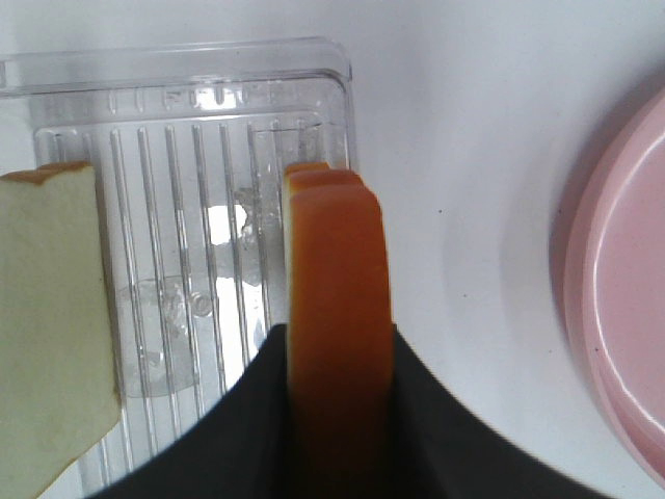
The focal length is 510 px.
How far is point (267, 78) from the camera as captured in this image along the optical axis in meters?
0.21

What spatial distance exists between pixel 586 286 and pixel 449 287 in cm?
5.5

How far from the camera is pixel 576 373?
0.24 meters

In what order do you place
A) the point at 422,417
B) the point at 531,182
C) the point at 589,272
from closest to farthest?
the point at 422,417 < the point at 589,272 < the point at 531,182

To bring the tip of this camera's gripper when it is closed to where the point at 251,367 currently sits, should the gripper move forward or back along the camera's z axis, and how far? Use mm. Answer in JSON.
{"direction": "back", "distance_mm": 25}

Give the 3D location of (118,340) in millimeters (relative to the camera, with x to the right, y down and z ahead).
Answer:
(-91, 49, 223)

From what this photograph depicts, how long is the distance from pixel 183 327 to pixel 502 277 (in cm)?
14.4

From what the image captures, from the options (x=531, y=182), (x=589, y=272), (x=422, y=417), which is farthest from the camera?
(x=531, y=182)

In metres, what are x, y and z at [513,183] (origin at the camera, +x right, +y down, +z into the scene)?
(0.082, -0.019, 0.230)

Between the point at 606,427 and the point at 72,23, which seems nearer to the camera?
the point at 72,23

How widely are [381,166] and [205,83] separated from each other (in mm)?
83

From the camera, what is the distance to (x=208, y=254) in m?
0.22

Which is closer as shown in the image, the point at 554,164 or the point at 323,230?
the point at 323,230

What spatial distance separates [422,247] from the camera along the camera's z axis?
23.0cm

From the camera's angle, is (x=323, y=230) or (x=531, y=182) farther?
(x=531, y=182)

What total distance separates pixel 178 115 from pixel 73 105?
0.140 ft

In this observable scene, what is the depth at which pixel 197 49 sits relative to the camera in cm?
21.5

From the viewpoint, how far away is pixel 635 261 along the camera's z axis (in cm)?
22.8

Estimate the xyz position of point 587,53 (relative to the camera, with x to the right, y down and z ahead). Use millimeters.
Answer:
(113, -76, 228)

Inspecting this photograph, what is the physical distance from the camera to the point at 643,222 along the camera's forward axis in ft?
0.74

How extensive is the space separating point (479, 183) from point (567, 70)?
0.06m

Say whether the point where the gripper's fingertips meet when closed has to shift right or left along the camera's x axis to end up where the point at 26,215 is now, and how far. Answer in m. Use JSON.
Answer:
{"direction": "left", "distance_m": 0.097}

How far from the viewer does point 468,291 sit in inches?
9.19

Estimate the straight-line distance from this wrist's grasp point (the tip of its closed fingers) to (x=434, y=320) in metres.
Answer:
0.12

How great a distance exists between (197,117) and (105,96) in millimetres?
38

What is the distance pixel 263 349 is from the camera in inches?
4.04

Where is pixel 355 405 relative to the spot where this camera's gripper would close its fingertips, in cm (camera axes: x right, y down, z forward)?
(0.4, -0.2, -3.5)
